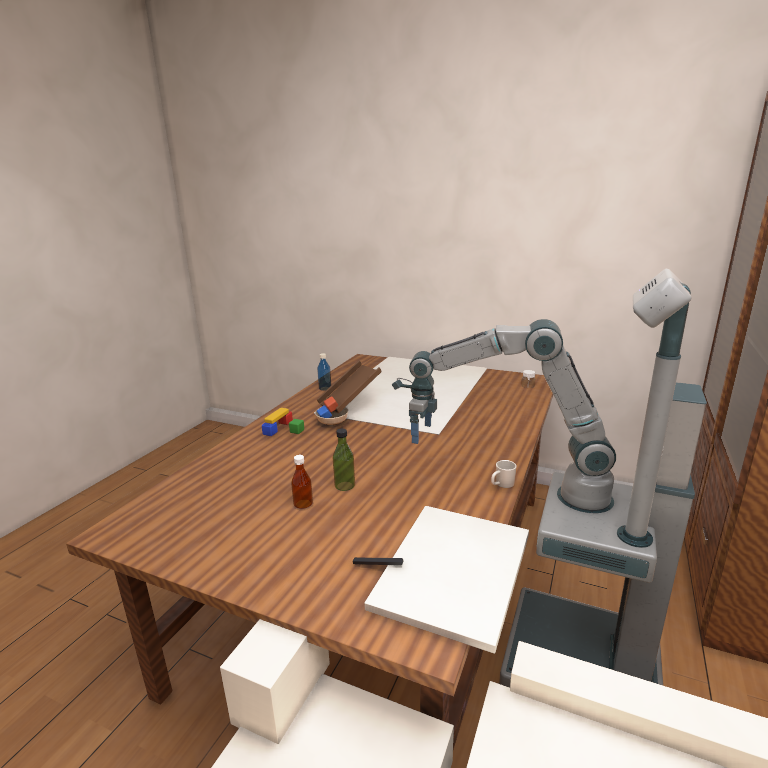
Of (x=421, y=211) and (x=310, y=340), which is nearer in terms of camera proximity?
(x=421, y=211)

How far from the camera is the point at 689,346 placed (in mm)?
2634

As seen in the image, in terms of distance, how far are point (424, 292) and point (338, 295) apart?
1.977 feet

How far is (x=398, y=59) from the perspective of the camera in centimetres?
272.5

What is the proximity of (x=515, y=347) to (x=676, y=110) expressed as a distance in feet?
5.77

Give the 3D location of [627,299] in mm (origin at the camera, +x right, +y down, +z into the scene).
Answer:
(1278, -444, 2676)

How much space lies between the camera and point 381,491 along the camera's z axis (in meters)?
1.78

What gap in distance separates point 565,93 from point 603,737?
8.544 feet

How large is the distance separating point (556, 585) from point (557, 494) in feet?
3.35

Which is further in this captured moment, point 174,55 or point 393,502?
point 174,55

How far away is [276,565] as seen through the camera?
4.747ft

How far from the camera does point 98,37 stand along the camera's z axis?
9.707 feet

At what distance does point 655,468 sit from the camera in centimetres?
128.9

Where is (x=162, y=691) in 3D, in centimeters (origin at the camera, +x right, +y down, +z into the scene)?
(-81.3, 112.9, 187.2)

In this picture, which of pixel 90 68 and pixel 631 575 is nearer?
pixel 631 575

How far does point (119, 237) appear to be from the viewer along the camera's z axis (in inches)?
127.78

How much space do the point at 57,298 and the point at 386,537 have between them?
8.280ft

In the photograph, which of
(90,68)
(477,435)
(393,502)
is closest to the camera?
(393,502)

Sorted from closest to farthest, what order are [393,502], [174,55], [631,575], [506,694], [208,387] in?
[506,694] → [631,575] → [393,502] → [174,55] → [208,387]

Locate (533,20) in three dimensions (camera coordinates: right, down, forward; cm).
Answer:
(71.2, -173.1, 242.7)

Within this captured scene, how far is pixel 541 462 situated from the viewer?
3.19 meters

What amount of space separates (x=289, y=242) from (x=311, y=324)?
0.56m

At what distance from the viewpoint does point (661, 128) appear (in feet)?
7.78
